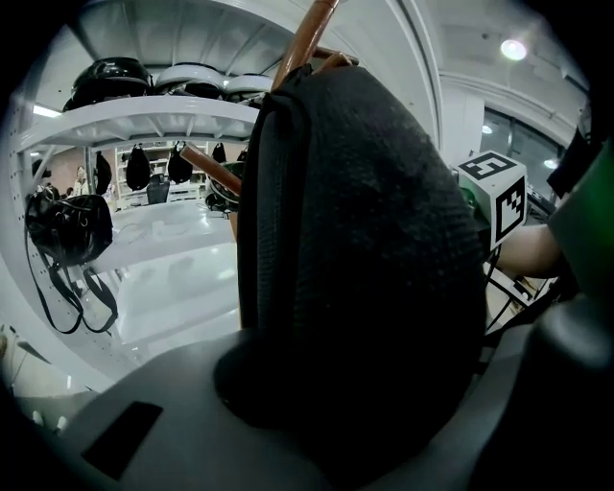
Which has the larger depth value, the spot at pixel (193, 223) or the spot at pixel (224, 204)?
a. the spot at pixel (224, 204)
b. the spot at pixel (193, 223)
a.

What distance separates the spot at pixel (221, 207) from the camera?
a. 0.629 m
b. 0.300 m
a.

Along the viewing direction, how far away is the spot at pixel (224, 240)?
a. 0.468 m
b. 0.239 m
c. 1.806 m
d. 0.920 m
a.

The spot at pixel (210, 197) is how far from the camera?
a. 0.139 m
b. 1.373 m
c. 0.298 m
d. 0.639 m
d.

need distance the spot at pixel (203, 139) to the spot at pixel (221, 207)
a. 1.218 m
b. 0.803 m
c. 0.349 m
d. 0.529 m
d.

